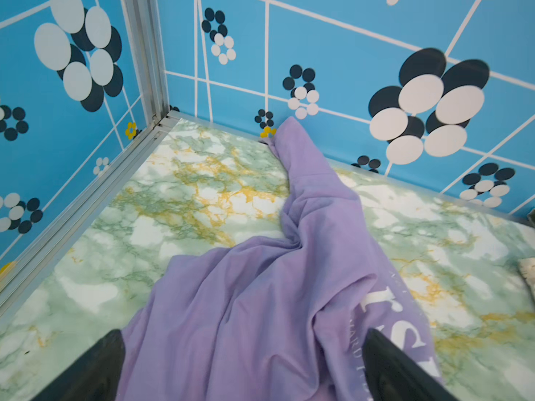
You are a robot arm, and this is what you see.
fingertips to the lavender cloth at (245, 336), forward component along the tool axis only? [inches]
3.8
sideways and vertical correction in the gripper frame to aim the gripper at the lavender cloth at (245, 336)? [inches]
right 0.2 / down 5.0
